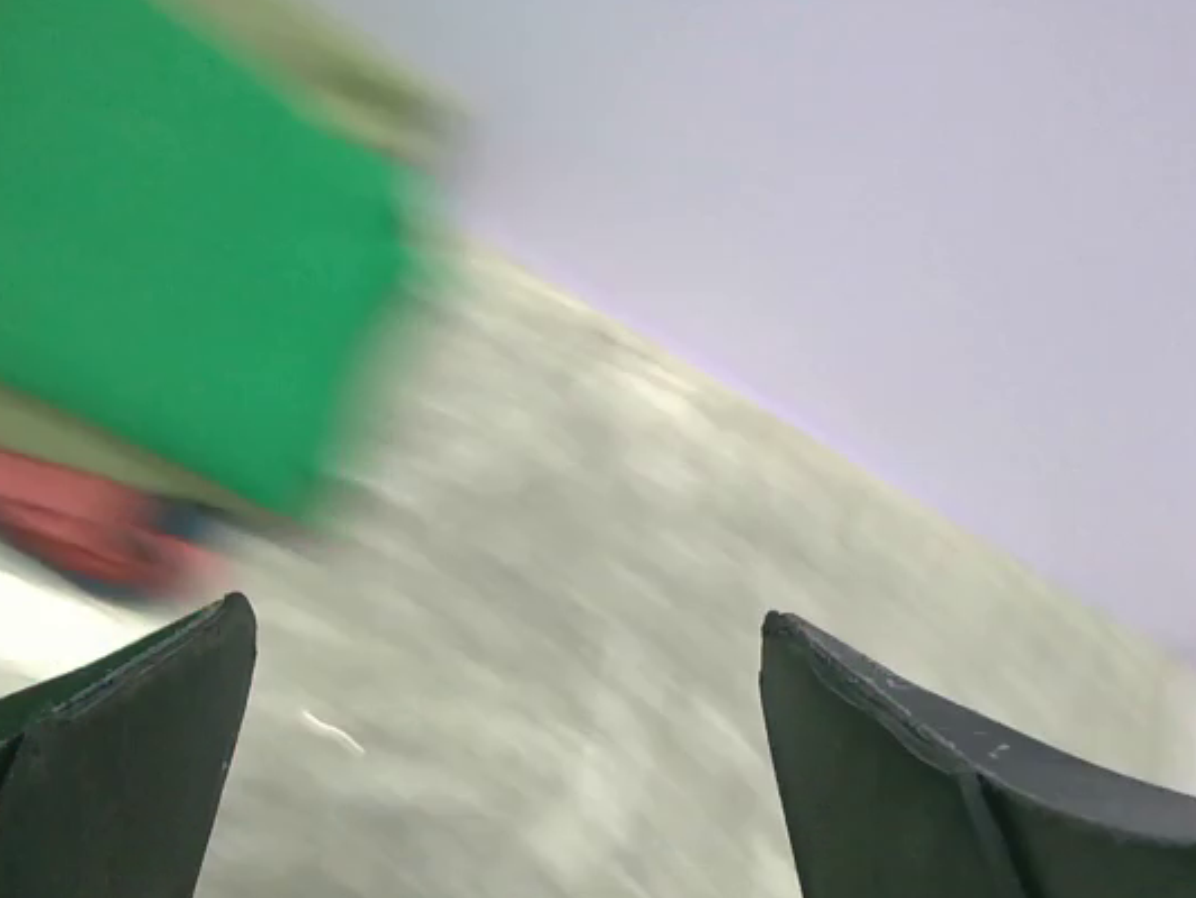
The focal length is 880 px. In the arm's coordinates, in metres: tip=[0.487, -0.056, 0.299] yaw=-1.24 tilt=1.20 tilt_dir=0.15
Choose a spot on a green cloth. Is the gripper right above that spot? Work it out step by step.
Green cloth: at (77, 203)
Going straight down, the gripper lands at: (259, 715)
Error right in the image ≈ -0.100 m
Error up in the image ≈ 0.192 m
Image right, in the arm's axes = (cos(yaw), sin(yaw)) = (cos(-1.24), sin(-1.24)) = (0.325, -0.946)
Image up, in the arm's axes = (-sin(yaw), cos(yaw)) = (0.946, 0.325)
Move = error right × image right + error up × image up = -0.100 × (0.325, -0.946) + 0.192 × (0.946, 0.325) = (0.149, 0.157) m
Goal = tip + move = (0.487, -0.056) + (0.149, 0.157) = (0.636, 0.101) m
Length of the move = √(0.149² + 0.157²) = 0.216 m
Lined up (within 0.02 m)? 0.216 ≥ 0.02, so no
